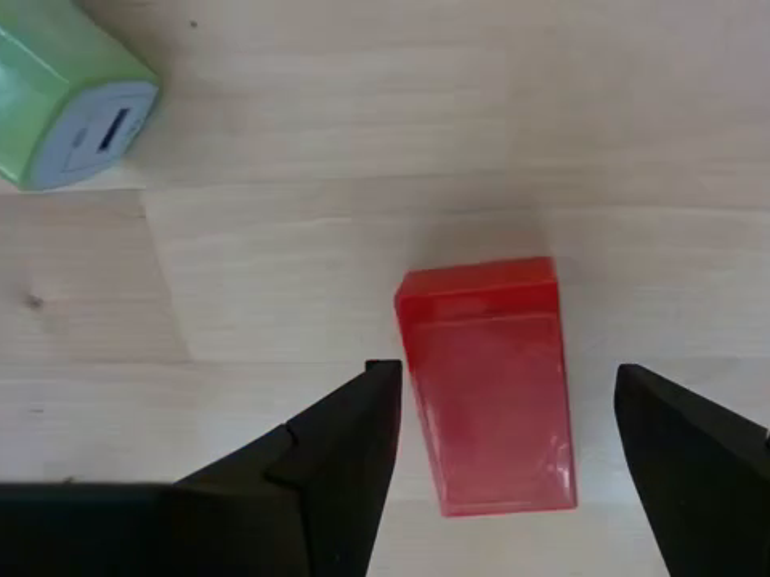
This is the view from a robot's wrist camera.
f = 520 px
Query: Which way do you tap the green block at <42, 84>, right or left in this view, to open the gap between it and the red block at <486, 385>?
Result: Left
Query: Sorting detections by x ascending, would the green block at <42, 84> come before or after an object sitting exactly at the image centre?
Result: Before
